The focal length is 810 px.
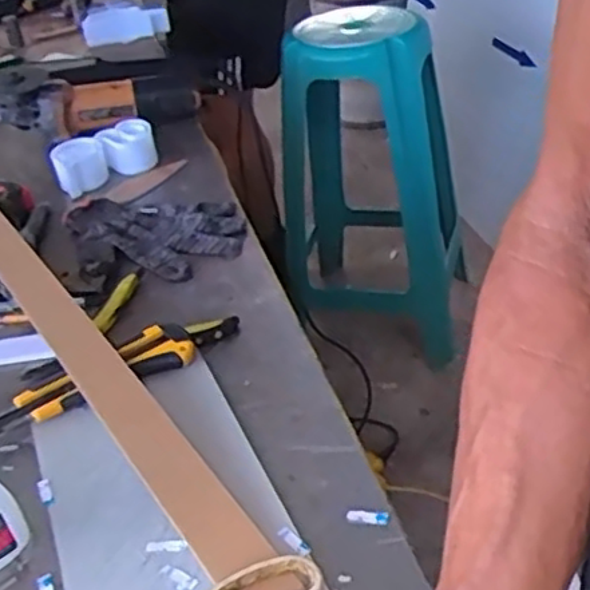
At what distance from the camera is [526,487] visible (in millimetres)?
334

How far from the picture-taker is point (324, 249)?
1.998 metres

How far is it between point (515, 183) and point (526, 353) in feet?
7.150

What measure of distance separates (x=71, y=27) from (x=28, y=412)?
1060 mm

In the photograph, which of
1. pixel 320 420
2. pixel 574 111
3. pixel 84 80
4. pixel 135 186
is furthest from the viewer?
pixel 84 80

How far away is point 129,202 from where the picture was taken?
885 mm

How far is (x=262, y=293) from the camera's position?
0.719 m

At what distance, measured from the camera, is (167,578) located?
19.11 inches

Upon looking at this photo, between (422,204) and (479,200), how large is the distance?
77.3cm

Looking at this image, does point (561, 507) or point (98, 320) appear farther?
point (98, 320)

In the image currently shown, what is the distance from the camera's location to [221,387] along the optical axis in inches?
24.82

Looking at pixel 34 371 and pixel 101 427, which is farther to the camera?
pixel 34 371

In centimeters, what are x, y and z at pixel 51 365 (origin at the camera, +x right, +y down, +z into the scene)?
(-19.8, 5.7, 66.4)

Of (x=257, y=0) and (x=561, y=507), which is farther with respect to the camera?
(x=257, y=0)

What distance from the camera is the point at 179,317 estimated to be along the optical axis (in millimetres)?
701

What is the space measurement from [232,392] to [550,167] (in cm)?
34.4

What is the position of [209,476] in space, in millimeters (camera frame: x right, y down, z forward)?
(-57, 120, 541)

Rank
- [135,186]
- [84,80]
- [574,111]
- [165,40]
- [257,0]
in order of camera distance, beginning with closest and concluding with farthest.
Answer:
1. [574,111]
2. [135,186]
3. [84,80]
4. [165,40]
5. [257,0]

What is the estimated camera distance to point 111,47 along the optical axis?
1331 millimetres

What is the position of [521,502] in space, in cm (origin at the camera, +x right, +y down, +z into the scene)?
(9.3, 8.5, 33.2)

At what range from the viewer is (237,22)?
5.200 feet

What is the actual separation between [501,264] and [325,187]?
154.4 centimetres

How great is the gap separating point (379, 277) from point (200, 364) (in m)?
1.522
